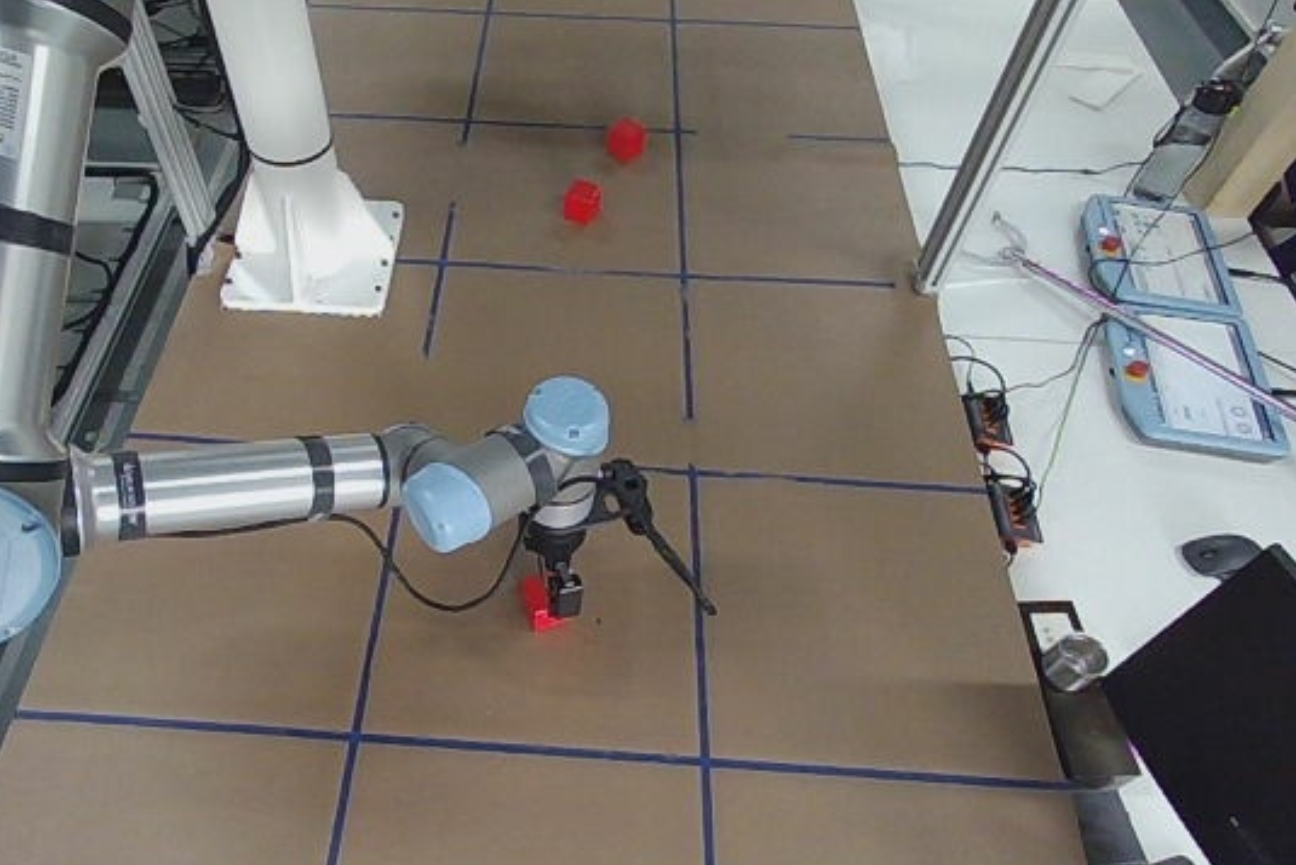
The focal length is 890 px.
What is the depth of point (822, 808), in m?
0.980
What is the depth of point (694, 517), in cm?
119.6
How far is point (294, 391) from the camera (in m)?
1.322
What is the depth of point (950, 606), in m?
1.119
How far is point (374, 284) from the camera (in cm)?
143.1
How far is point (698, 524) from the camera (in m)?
1.190
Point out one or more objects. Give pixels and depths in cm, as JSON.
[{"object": "red block", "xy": [582, 199], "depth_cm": 151.8}, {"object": "red block far left side", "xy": [626, 136], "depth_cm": 162.1}, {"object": "reacher grabber stick", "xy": [1016, 253], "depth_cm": 164.1}, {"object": "black computer mouse", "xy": [1217, 556], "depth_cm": 125.7}, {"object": "white central pedestal column", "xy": [306, 241], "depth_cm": 137.6}, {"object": "black monitor", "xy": [1212, 708], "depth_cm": 85.9}]
